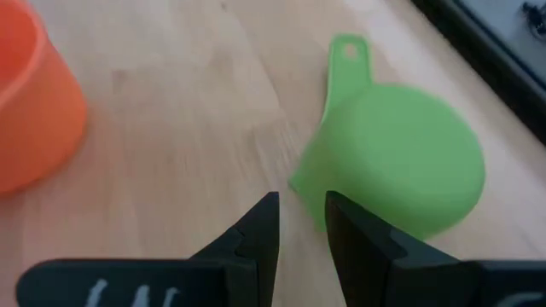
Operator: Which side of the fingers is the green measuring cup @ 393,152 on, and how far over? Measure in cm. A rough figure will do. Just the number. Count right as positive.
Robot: 4
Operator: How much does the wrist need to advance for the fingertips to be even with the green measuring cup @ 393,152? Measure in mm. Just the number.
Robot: 8
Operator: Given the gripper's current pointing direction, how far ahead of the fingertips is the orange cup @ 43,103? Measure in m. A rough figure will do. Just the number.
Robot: 0.01
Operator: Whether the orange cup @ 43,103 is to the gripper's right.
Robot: No
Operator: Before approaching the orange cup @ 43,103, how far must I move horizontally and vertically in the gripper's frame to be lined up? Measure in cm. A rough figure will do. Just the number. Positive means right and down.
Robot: (-10, -4)
